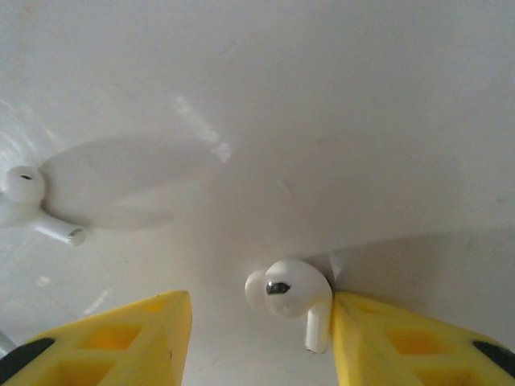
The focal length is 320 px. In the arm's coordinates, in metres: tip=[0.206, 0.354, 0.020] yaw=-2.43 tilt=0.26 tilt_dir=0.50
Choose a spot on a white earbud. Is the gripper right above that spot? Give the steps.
White earbud: at (292, 289)
Going straight down, the gripper lands at: (263, 297)
Gap right in the image ≈ 0.010 m
Gap up in the image ≈ 0.013 m
Image right, in the arm's axes = (cos(yaw), sin(yaw)) = (cos(-2.43), sin(-2.43)) = (-0.757, -0.653)
Image up, in the arm's axes = (-sin(yaw), cos(yaw)) = (0.653, -0.757)
Move = gap right × image right + gap up × image up = 0.010 × (-0.757, -0.653) + 0.013 × (0.653, -0.757) = (0.001, -0.016) m
Goal = tip + move = (0.206, 0.354) + (0.001, -0.016) = (0.207, 0.338) m
Distance to move = √(0.001² + (-0.016)²) = 0.016 m
Lined up (within 0.02 m)? 0.016 < 0.02, so yes
